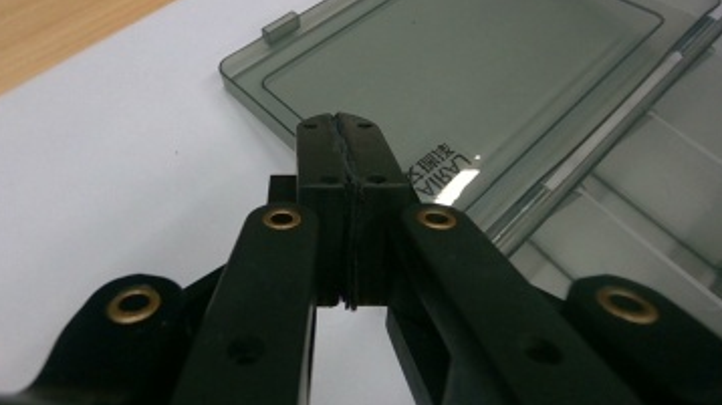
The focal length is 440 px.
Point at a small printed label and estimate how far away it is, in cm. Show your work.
Position in the image: (432, 174)
Edges: (425, 154), (448, 182)
Span in pixels = sqrt((448 - 425)**2 + (182 - 154)**2) = 36 px
True span ~ 1.6 cm
Distance = focal length * true span / span in pixels = 440 * 1.6 / 36 = 19.6 cm
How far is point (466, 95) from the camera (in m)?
0.209
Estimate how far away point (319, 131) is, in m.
0.110
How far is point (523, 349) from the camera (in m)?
0.051
